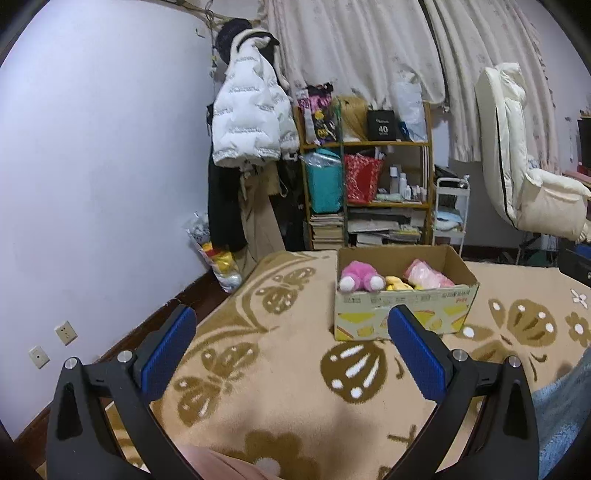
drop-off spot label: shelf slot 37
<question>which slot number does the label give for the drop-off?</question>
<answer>the label says slot 37.</answer>
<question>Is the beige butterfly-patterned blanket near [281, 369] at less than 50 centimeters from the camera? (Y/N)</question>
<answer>Y.</answer>
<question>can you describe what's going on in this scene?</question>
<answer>a black gripper with blue pads is held over a bed covered in a beige blanket with brown butterflies and flowers, where an open cardboard box holds a few soft-looking pink and yellow items. behind it there's a shelf full of bags and papers, some hanging clothes including a white puffy jacket, and a cream padded chair by the curtains.</answer>
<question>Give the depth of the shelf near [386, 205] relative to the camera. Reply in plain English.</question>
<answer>Estimated at 111.2 centimeters.</answer>
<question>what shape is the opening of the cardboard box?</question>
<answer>it's roughly rectangular.</answer>
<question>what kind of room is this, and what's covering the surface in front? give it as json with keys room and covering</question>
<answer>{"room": "bedroom", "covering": "patterned blanket"}</answer>
